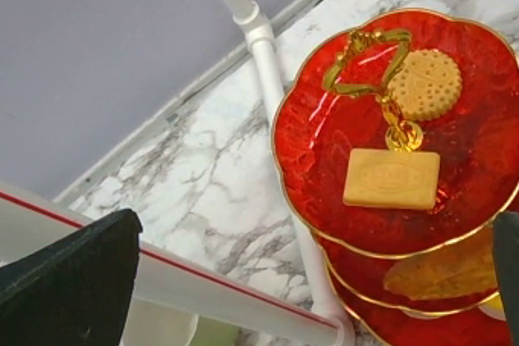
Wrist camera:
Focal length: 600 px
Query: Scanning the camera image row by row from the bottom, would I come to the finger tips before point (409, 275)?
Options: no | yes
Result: no
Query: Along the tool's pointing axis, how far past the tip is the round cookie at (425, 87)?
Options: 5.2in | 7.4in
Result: 7.4in
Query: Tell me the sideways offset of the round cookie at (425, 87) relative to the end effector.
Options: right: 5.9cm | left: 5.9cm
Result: right: 5.9cm
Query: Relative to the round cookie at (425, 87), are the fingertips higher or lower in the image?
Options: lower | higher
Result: lower
